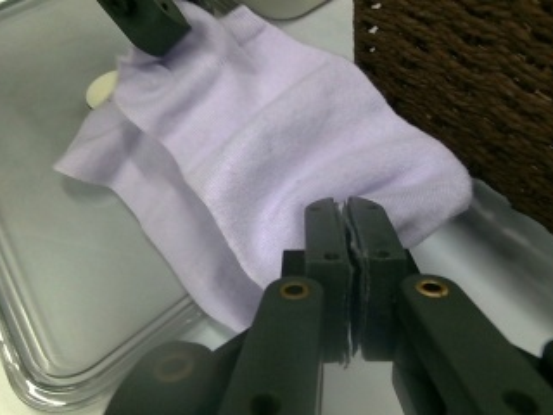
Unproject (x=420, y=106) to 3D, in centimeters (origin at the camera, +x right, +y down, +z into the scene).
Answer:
(7.0, -4.9, 17.6)

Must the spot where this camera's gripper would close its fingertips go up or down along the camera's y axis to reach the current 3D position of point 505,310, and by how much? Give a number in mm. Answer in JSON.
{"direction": "down", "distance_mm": 35}

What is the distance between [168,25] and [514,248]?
0.537ft

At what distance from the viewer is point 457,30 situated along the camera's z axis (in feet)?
0.456

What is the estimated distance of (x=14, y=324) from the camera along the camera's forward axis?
16.9 cm

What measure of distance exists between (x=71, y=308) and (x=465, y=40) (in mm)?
196

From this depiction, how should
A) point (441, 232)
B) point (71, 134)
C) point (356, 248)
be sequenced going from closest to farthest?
point (356, 248), point (441, 232), point (71, 134)

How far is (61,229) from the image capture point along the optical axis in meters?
0.191

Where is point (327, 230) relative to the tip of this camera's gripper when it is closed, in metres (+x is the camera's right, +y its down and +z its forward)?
(-0.007, -0.001, -0.029)

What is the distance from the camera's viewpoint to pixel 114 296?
0.169m

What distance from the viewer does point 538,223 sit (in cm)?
15.7

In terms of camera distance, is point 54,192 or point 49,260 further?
point 54,192

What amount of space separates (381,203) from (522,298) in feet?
0.301

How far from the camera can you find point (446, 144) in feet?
0.568

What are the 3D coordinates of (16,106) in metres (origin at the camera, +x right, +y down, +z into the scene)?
(-0.159, -0.062, 0.243)

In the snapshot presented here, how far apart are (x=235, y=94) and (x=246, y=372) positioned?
108 millimetres

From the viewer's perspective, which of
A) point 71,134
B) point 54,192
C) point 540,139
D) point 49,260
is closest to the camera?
point 540,139

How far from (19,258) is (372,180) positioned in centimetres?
17.1

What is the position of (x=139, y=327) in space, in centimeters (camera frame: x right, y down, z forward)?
(-5.6, 5.0, 16.0)

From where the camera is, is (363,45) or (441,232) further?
(363,45)

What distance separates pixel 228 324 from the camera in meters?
0.133

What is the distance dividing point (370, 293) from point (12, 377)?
0.156 meters

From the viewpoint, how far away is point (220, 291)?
0.472 feet

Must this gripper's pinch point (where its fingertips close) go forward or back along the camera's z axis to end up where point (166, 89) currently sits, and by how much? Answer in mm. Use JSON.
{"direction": "forward", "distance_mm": 33}

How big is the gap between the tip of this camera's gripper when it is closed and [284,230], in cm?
2.0

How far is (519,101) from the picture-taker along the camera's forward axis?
0.133m

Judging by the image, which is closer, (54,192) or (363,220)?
(363,220)
